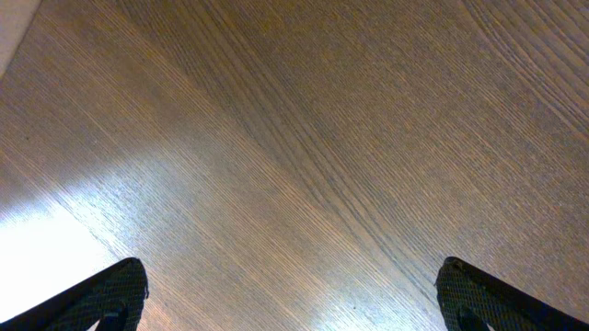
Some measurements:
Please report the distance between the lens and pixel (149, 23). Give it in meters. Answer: Its depth is about 0.244 meters.
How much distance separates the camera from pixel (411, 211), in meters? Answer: Roughly 0.238 meters from the viewpoint.
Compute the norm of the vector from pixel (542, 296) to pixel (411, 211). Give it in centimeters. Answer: ~12.3 centimeters
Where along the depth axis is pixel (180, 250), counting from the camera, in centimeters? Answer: Its depth is about 28.8 centimeters.
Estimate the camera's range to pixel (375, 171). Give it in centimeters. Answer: 23.7 centimeters or so.
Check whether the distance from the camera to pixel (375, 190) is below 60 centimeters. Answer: Yes.
